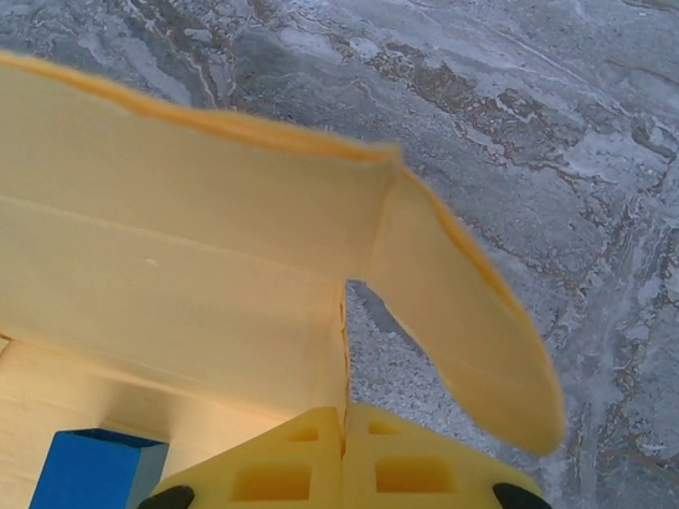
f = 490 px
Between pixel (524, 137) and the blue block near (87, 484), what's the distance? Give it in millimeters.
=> Approximately 251 mm.
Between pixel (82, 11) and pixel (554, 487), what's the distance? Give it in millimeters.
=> Approximately 342 mm.
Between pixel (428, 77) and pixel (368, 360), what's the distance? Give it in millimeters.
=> Approximately 159 mm.
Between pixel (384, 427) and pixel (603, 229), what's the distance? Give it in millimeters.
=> Approximately 208 mm.
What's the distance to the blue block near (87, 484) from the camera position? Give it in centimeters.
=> Approximately 16.2 cm.
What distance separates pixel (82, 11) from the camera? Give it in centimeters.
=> Approximately 27.2 cm.
